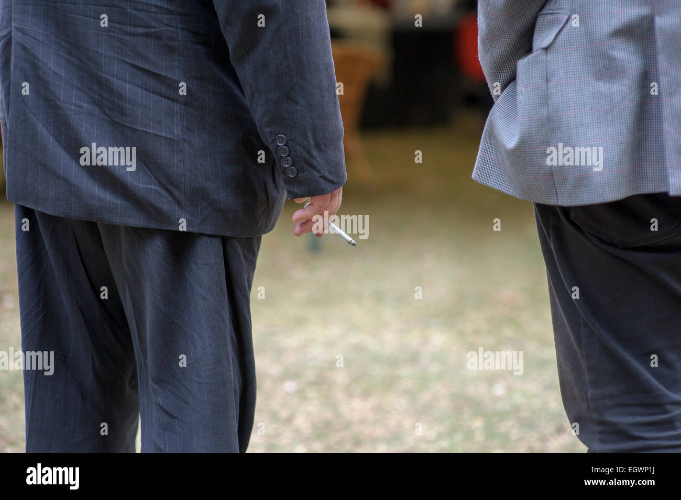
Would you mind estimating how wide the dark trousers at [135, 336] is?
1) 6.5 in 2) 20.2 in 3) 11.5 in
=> 2
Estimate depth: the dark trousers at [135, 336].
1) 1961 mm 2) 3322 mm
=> 1
